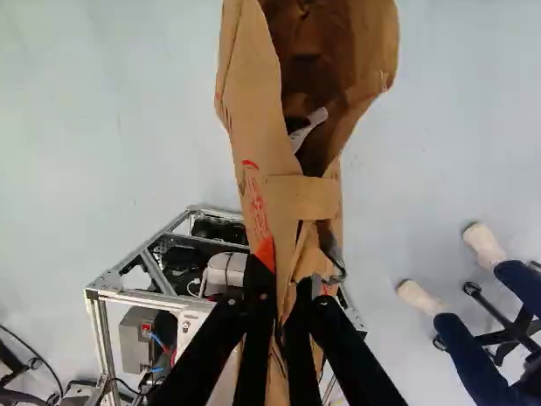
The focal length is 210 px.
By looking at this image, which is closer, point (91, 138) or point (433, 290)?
point (91, 138)

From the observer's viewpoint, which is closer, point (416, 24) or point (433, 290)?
point (416, 24)

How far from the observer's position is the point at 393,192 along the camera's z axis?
882 mm

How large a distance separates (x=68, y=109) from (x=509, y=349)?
235.3cm

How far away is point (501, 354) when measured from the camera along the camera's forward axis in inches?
40.06

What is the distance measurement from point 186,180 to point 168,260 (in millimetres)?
435

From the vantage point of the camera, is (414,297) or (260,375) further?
(414,297)

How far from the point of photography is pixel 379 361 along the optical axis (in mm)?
1177

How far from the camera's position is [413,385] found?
1.23 metres

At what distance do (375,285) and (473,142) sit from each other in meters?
0.76

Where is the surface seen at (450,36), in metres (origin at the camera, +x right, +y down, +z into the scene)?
(0.632, -0.585, 0.712)

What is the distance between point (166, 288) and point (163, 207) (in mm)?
597

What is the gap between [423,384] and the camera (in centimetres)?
122.5

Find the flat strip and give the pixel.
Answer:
(301, 198)

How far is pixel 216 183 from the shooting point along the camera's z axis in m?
0.90

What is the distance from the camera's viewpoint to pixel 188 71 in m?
0.78

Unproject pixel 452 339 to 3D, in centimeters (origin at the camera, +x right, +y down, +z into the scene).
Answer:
(75.1, 56.1, 78.9)

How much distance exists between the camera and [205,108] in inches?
32.04
